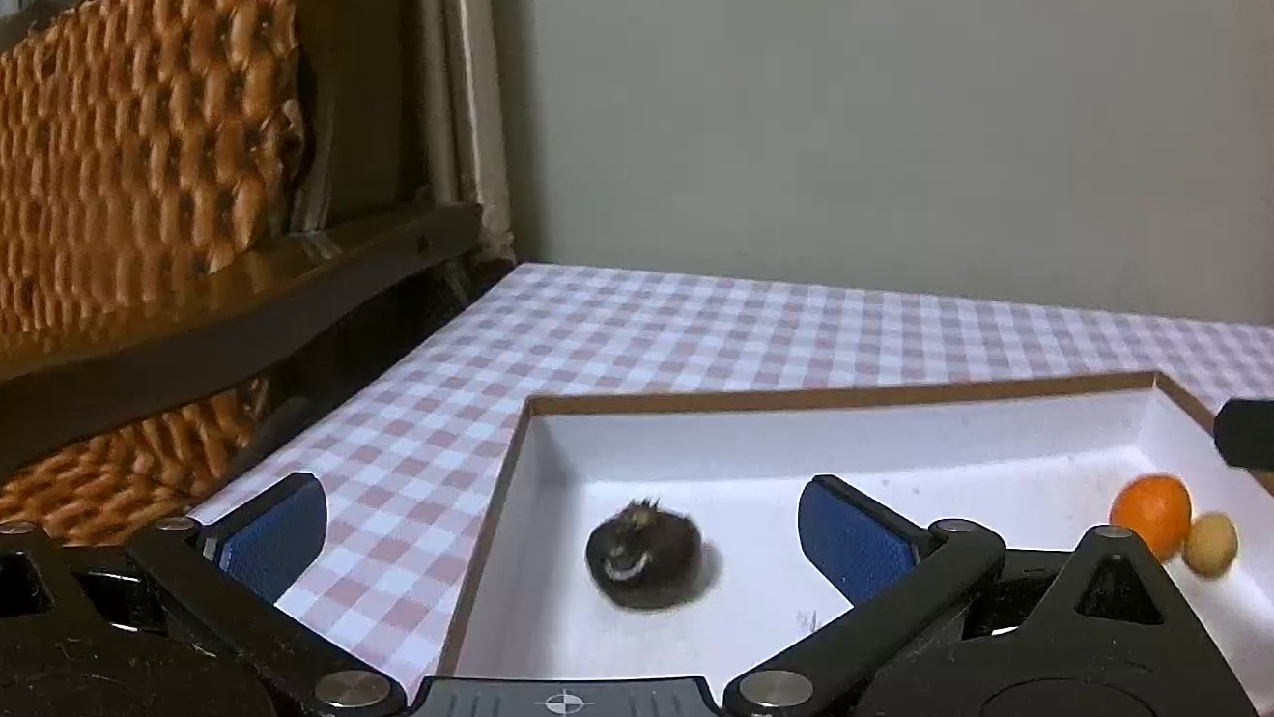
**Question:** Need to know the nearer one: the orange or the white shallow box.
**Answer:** the orange

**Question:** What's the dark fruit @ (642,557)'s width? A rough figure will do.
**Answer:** 0.04 m

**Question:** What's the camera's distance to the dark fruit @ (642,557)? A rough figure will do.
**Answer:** 0.25 m

